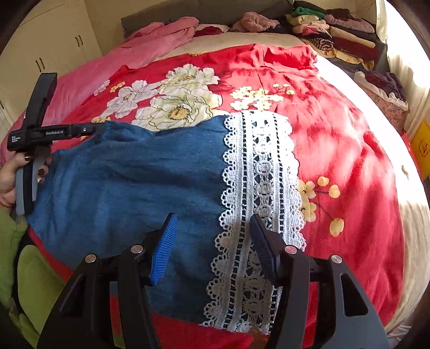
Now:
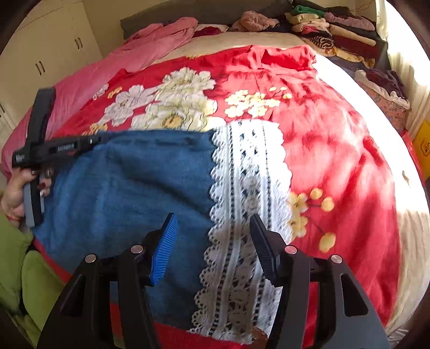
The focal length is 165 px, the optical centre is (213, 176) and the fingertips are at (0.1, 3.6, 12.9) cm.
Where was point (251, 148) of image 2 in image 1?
[264, 136]
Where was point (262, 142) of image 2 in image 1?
[274, 131]
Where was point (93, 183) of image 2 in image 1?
[95, 173]
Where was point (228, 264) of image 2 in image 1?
[240, 251]
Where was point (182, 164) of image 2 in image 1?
[191, 150]
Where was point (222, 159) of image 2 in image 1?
[234, 144]
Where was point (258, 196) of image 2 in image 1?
[270, 182]
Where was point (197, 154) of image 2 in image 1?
[208, 138]
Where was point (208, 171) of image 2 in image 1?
[220, 154]
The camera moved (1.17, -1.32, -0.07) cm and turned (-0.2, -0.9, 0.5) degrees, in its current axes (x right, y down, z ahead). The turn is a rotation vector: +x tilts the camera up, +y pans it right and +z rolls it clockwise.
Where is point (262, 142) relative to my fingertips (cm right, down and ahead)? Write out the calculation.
Match in image 1: (274, 131)
Lens distortion: too large to triangulate
Depth by eye: about 15.6 cm
Right of the camera: about 4.9 cm
Down from the camera: about -3.3 cm
Offset = (right, down, depth) - fingertips = (4.9, -3.3, 15.6) - (0.1, 3.6, 12.9) = (4.8, -6.9, 2.7) cm
Between the fingers? no
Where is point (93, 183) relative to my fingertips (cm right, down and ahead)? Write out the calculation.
Match in image 1: (95, 173)
Lens distortion: too large to triangulate
Depth by eye: about 18.6 cm
Right of the camera: about -16.6 cm
Down from the camera: about 0.9 cm
Offset = (right, down, depth) - fingertips = (-16.6, 0.9, 18.6) - (0.1, 3.6, 12.9) = (-16.7, -2.7, 5.7) cm
Between the fingers? no
